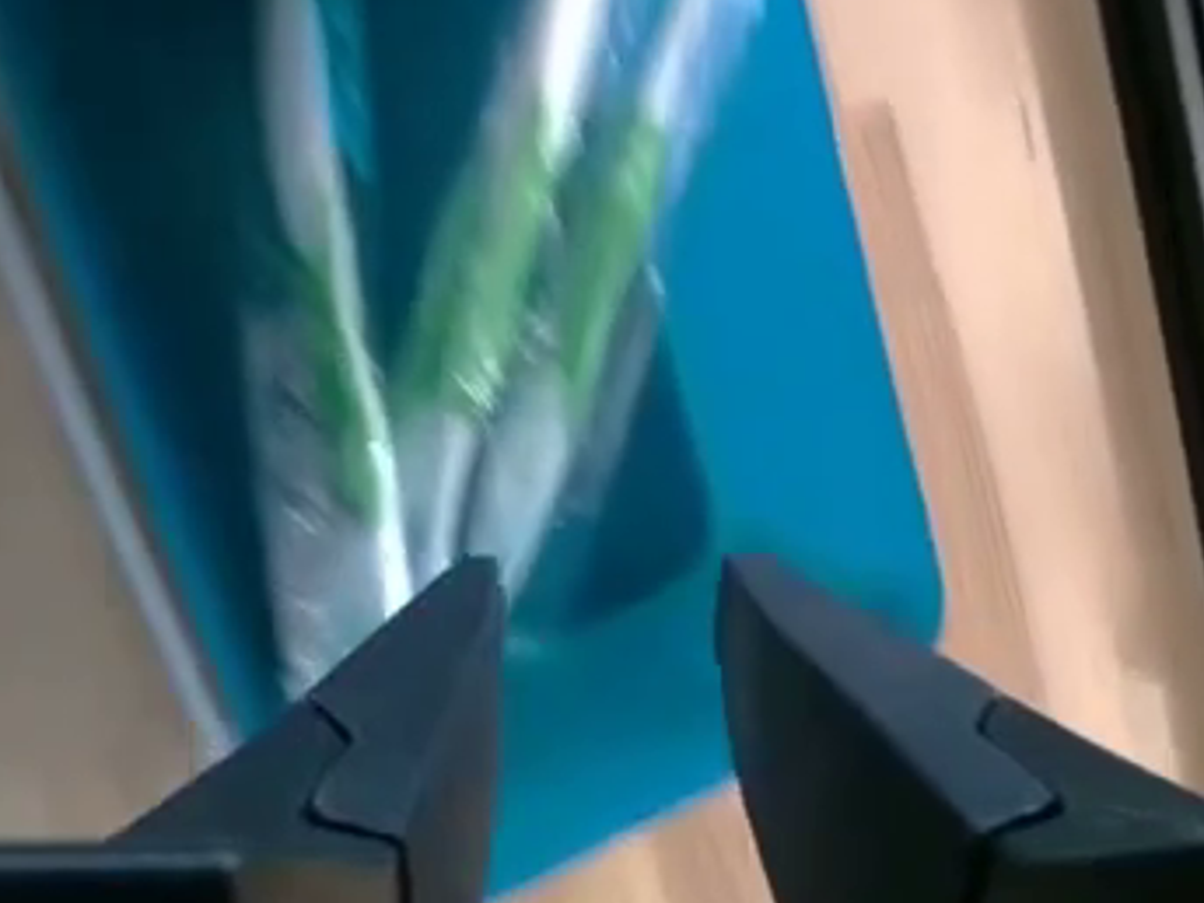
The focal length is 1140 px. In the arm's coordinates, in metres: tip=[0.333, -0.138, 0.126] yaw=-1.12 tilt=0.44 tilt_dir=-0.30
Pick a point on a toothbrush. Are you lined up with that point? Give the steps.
Toothbrush: at (463, 330)
Going straight down, the gripper lands at: (401, 475)
Offset right in the image ≈ 0.008 m
Offset up in the image ≈ 0.026 m
Image right, in the arm's axes = (cos(yaw), sin(yaw)) = (cos(-1.12), sin(-1.12)) = (0.436, -0.900)
Image up, in the arm's axes = (-sin(yaw), cos(yaw)) = (0.900, 0.436)
Move = offset right · image right + offset up · image up = 0.008 · (0.436, -0.900) + 0.026 · (0.900, 0.436) = (0.027, 0.004) m
New position = tip + move = (0.333, -0.138) + (0.027, 0.004) = (0.360, -0.134) m
Length of the move = √(0.027² + 0.004²) = 0.027 m
Lined up (within 0.02 m)? 0.027 ≥ 0.02, so no
